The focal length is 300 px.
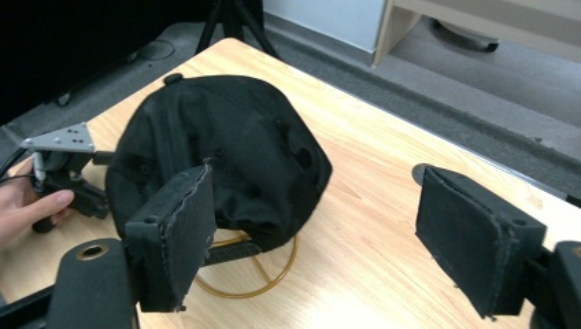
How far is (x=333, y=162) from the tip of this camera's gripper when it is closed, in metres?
0.391

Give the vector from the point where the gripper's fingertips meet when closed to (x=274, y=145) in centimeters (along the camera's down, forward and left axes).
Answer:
(-2.0, 10.4, 2.0)

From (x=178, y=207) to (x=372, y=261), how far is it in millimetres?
375

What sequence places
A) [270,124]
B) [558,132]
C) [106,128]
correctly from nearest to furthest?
1. [270,124]
2. [106,128]
3. [558,132]

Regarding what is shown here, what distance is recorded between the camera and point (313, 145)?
257 mm

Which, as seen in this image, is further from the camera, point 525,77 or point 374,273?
point 525,77

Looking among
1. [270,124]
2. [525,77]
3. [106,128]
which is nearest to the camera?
[270,124]

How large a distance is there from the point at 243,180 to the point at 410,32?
1.940 m

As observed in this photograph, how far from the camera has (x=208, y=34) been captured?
1.486 m

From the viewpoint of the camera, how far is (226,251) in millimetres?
227

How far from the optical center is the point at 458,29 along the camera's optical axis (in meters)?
1.670

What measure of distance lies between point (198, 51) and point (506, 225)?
5.269ft

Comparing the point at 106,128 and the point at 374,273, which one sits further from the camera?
the point at 106,128

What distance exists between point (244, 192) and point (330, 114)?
386mm

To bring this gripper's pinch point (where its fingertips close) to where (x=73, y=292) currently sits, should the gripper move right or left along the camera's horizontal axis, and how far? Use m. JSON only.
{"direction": "left", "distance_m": 0.047}

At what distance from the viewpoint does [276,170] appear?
21.3 cm

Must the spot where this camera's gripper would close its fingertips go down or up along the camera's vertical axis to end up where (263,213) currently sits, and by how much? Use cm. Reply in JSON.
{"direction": "down", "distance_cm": 2.8}

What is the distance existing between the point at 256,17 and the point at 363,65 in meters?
0.629

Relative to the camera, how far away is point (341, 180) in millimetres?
477

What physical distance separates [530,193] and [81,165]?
655 mm

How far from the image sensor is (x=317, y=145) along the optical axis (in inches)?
10.48

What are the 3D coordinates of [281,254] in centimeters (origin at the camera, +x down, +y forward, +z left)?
(12.3, 40.8, 1.1)

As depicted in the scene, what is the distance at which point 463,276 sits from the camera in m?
0.079

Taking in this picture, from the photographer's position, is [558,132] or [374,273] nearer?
[374,273]

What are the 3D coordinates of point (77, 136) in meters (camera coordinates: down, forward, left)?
(-0.036, 0.377, 0.271)

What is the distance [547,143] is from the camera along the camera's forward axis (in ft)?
4.198

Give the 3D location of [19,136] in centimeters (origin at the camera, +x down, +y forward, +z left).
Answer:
(-12.6, 133.5, 121.9)
